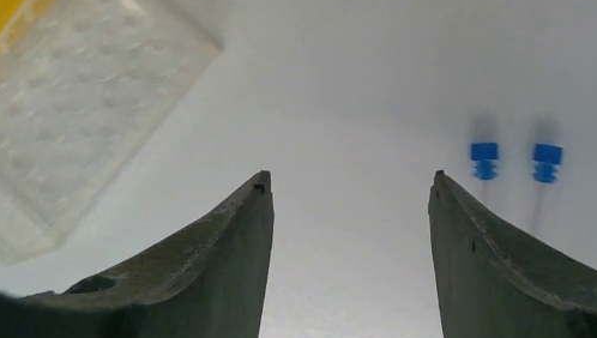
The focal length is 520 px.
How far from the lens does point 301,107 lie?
0.830ft

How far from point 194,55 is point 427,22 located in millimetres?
116

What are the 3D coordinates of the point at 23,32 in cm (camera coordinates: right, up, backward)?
(-14.1, 7.1, -27.8)

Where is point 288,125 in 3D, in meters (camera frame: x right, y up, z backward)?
(-0.004, 0.022, -0.255)

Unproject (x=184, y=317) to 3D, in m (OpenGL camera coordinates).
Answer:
(-0.015, -0.020, -0.073)

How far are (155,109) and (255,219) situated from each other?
160 mm

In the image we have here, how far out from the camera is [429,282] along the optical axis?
245 millimetres

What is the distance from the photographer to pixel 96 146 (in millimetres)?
273

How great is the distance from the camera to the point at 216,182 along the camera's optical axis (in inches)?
10.37

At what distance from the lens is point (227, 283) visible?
0.316 feet

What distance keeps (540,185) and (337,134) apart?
0.10 metres

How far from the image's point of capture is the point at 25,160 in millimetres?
281

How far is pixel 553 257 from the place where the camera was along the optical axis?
0.282 ft

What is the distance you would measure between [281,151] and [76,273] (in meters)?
0.12

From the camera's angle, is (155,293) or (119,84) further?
(119,84)

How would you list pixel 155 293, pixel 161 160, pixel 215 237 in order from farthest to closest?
pixel 161 160 → pixel 215 237 → pixel 155 293

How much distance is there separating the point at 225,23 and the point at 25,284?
0.17 m

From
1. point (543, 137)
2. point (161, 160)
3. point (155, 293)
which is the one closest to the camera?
point (155, 293)

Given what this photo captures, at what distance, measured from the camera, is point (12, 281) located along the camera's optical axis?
0.29 m

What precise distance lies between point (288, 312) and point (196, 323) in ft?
0.61

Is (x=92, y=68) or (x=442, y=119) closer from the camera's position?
(x=442, y=119)

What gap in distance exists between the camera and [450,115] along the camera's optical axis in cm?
23.9
